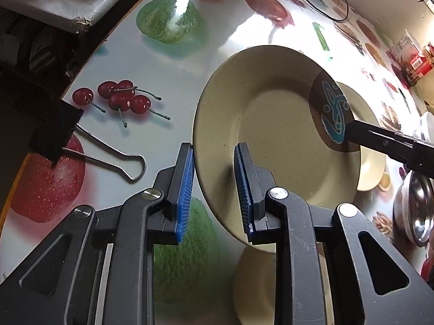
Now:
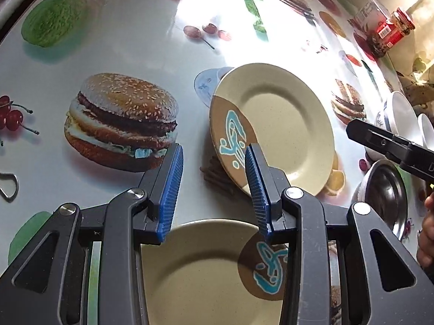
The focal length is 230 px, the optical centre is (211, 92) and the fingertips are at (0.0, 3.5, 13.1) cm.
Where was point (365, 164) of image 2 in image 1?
[403, 171]
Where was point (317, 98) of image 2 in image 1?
[373, 114]
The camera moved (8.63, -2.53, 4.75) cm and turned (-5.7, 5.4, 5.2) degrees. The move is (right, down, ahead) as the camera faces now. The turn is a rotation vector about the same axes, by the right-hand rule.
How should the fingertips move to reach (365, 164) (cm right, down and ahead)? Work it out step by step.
In image 1: (403, 171)
Lens distortion: too large to triangulate
Depth ≈ 26.2 cm
Right of the camera ≈ 21.9 cm
Down from the camera ≈ 10.2 cm
Offset = (right, down, depth) − fingertips = (21.9, 10.2, 26.2) − (0.0, 3.5, 13.1) = (21.9, 6.7, 13.1) cm
Would closing now pinch that exact spot? no
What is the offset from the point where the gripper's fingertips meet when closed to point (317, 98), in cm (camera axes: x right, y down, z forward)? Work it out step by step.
In image 1: (373, 114)
Lens distortion: too large to triangulate
Depth ≈ 25.0 cm
Right of the camera ≈ 12.3 cm
Down from the camera ≈ 0.8 cm
Offset = (right, down, depth) − fingertips = (12.3, 0.8, 25.0) − (0.0, 3.5, 13.1) = (12.3, -2.7, 11.9) cm
Would closing now pinch that exact spot? no
